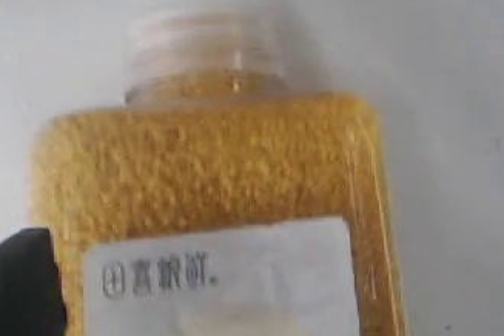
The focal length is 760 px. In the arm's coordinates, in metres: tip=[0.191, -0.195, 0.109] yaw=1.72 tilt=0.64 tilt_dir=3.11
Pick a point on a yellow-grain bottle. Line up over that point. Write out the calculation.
Yellow-grain bottle: pixel (218, 191)
Going straight down, the gripper lands at: (294, 284)
Offset right in the picture ~ -0.017 m
Offset up in the picture ~ 0.020 m
Picture right, in the arm's axes = (cos(yaw), sin(yaw)) = (cos(1.72), sin(1.72)) = (-0.149, 0.989)
Picture up, in the arm's axes = (-sin(yaw), cos(yaw)) = (-0.989, -0.149)
Move = offset right * picture right + offset up * picture up = -0.017 * (-0.149, 0.989) + 0.020 * (-0.989, -0.149) = (-0.017, -0.020) m
Target = tip + move = (0.191, -0.195) + (-0.017, -0.020) = (0.174, -0.215) m
Distance to move = sqrt((-0.017)**2 + (-0.020)**2) = 0.026 m
Already lined up (within 0.02 m)? 0.026 >= 0.02, so no
